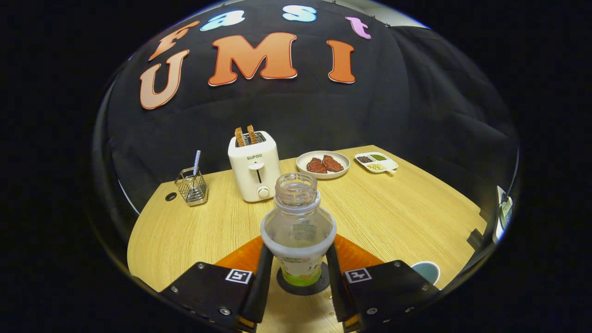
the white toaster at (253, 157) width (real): 11.6 cm.
